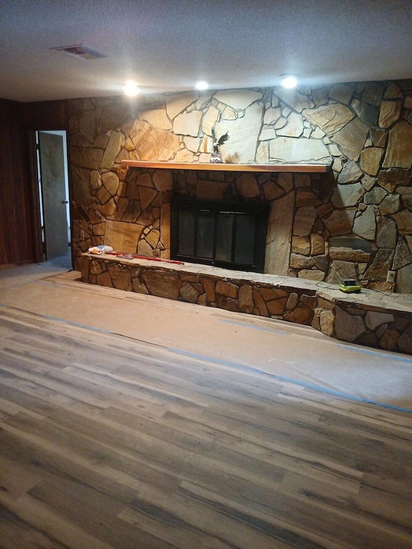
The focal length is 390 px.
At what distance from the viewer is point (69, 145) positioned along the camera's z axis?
203 inches

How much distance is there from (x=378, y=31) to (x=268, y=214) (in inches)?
78.0

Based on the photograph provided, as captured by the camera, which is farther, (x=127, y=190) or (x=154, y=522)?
(x=127, y=190)

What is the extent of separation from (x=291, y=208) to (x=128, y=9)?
2.36 metres

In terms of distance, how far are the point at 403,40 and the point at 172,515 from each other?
9.34 ft

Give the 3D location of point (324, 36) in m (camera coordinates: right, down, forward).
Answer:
(0.71, -1.43, 2.36)

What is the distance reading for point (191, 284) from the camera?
4125 mm

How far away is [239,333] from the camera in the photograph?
11.3 ft

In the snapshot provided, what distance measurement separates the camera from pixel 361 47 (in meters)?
2.53

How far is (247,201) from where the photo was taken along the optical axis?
413 centimetres

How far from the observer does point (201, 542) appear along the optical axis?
4.77 feet

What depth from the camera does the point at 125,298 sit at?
425 cm

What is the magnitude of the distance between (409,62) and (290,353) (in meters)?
2.30

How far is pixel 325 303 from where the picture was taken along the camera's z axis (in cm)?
343

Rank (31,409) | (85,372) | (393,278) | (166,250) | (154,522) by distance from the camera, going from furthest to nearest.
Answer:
1. (166,250)
2. (393,278)
3. (85,372)
4. (31,409)
5. (154,522)

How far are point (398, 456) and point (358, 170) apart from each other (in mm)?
2534

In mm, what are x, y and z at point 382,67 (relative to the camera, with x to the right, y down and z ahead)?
(1328, -1563, 2961)

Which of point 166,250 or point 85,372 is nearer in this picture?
point 85,372

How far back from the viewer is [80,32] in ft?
8.07

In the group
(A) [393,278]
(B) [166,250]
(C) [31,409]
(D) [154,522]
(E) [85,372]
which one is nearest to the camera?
(D) [154,522]

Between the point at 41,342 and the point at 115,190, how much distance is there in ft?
8.00

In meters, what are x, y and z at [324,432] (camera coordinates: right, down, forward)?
(0.64, 0.85, 2.11)

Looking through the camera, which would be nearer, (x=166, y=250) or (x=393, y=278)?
(x=393, y=278)
